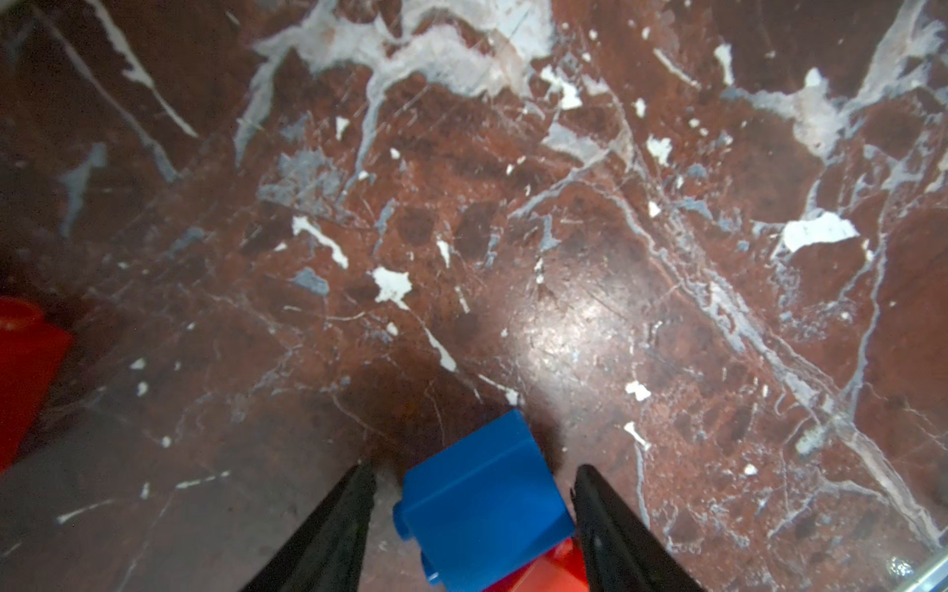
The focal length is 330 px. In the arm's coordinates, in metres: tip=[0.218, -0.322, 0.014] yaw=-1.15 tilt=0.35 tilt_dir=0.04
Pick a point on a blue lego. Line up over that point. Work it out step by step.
Blue lego: at (482, 512)
Where the gripper would land: (469, 486)
Gap right in the image ~ 0.002 m
Gap up in the image ~ -0.001 m
Image right, in the arm's axes = (cos(yaw), sin(yaw)) = (cos(-1.15), sin(-1.15)) = (0.408, -0.913)
Image up, in the arm's axes = (-sin(yaw), cos(yaw)) = (0.913, 0.408)
Move = gap right * image right + gap up * image up = 0.002 * (0.408, -0.913) + (-0.001) * (0.913, 0.408) = (0.000, -0.002) m
New position = tip + move = (0.218, -0.322) + (0.000, -0.002) = (0.218, -0.324) m
Length of the move = sqrt(0.000**2 + (-0.002)**2) = 0.002 m
Lined up before the move (within 0.02 m)? 0.002 < 0.02, so yes
